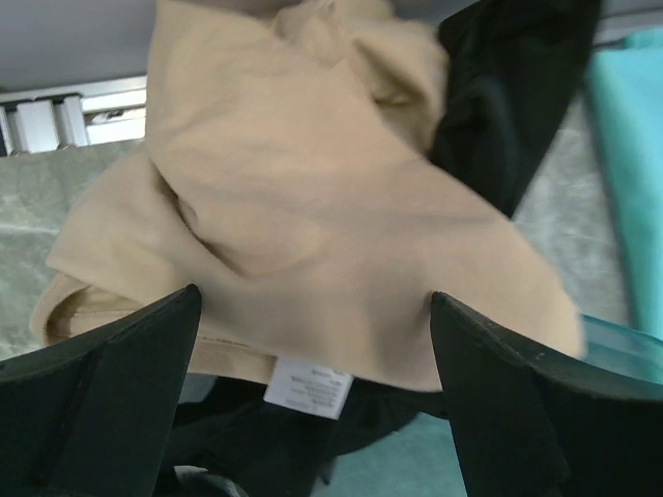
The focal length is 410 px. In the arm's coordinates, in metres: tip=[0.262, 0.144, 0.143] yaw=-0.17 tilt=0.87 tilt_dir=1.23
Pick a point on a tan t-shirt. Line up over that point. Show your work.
Tan t-shirt: at (312, 207)
Going straight down, the gripper lands at: (313, 299)
Offset right in the picture ≈ 0.000 m
Offset up in the picture ≈ 0.035 m
Picture right, in the arm's axes = (cos(yaw), sin(yaw)) = (cos(-0.17), sin(-0.17)) = (0.986, -0.169)
Picture up, in the arm's axes = (-sin(yaw), cos(yaw)) = (0.169, 0.986)
Move = offset right × picture right + offset up × picture up = 0.000 × (0.986, -0.169) + 0.035 × (0.169, 0.986) = (0.006, 0.035) m
Target = tip + move = (0.262, 0.144) + (0.006, 0.035) = (0.268, 0.179) m
Distance to move = √(0.006² + 0.035²) = 0.036 m
Lined up before the move (within 0.02 m)? 0.036 ≥ 0.02, so no
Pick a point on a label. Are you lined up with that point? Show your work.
Label: at (308, 388)
Going straight down, the gripper lands at: (313, 299)
Offset right in the picture ≈ 0.000 m
Offset up in the picture ≈ -0.039 m
Picture right, in the arm's axes = (cos(yaw), sin(yaw)) = (cos(-0.17), sin(-0.17)) = (0.986, -0.169)
Picture up, in the arm's axes = (-sin(yaw), cos(yaw)) = (0.169, 0.986)
Move = offset right × picture right + offset up × picture up = 0.000 × (0.986, -0.169) + (-0.039) × (0.169, 0.986) = (-0.007, -0.038) m
Target = tip + move = (0.262, 0.144) + (-0.007, -0.038) = (0.255, 0.106) m
Distance to move = √((-0.007)² + (-0.038)²) = 0.039 m
Lined up (within 0.02 m)? 0.039 ≥ 0.02, so no
